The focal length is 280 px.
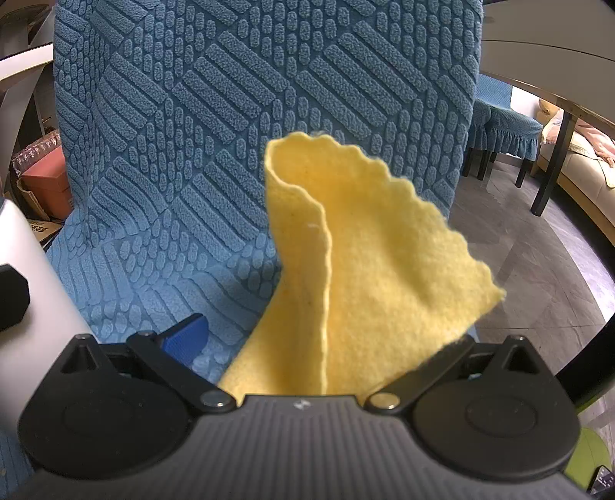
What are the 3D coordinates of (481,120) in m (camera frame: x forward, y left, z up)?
(1.036, -0.830, 0.590)

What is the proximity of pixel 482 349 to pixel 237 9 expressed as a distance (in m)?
0.212

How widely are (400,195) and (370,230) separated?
0.014 m

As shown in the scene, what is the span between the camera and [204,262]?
0.186 metres

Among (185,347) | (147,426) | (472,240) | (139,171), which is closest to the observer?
(147,426)

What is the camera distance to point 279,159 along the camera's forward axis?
0.308ft

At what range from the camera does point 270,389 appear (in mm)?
86

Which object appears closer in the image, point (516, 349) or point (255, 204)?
point (516, 349)

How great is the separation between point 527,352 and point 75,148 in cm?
31.4

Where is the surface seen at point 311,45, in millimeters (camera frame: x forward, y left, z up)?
(141, -6, 121)

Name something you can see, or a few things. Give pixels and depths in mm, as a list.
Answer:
- yellow cloth (369,262): 81 mm
- blue chair (173,135): 172 mm

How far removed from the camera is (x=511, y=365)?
6.7 centimetres

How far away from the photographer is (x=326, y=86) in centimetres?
15.3

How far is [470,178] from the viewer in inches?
50.96

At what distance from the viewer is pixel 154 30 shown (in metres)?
0.133

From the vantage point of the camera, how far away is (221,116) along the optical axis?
0.165 metres
